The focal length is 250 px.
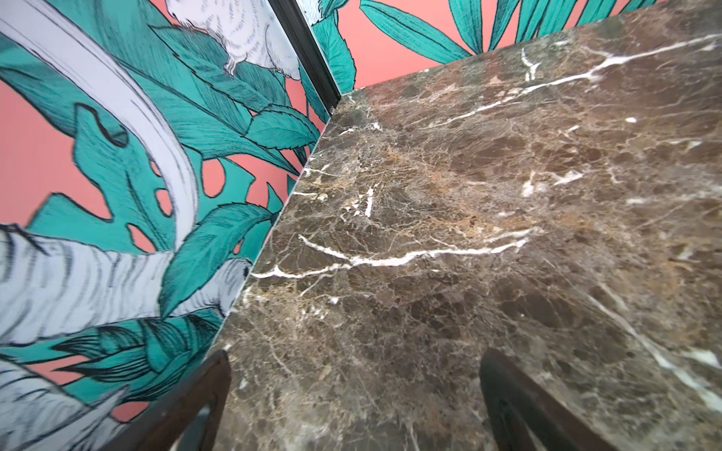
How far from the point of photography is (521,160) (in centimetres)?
23.4

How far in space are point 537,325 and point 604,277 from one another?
5.1 cm

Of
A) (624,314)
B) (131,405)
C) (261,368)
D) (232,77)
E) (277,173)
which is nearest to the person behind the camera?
(624,314)

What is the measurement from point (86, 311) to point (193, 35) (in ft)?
1.000

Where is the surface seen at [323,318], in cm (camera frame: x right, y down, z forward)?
(-2.7, 8.6, 23.1)

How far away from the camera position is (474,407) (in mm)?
152

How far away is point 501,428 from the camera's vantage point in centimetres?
8.3

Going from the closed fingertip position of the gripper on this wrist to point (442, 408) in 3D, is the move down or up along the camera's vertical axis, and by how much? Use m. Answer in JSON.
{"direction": "down", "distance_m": 0.061}

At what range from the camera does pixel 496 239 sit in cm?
20.3

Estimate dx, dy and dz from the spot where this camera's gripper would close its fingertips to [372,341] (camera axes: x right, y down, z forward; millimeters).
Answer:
(16, 40, 106)

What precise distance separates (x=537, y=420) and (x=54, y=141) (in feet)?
1.158

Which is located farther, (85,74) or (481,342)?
(85,74)

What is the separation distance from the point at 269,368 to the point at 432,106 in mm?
339

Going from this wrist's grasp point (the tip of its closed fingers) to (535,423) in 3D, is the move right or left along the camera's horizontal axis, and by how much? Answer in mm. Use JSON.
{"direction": "right", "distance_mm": 50}

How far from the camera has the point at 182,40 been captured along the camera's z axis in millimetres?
300

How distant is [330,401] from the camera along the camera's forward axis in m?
0.188

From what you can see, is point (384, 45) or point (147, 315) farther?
point (384, 45)

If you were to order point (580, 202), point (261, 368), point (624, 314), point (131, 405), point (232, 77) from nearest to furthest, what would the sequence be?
point (624, 314)
point (580, 202)
point (261, 368)
point (131, 405)
point (232, 77)

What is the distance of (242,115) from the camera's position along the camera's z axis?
1.206 feet

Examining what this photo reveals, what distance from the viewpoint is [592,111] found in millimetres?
230

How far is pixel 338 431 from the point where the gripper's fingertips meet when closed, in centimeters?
12.1

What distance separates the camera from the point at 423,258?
222 mm

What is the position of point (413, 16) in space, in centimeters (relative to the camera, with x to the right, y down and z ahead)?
(9.4, -28.7, 38.6)

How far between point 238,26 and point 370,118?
0.224m

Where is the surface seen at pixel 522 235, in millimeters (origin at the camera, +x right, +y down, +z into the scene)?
(132, 13, 196)

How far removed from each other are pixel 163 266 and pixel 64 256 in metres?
0.078

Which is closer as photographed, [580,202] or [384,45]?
[580,202]
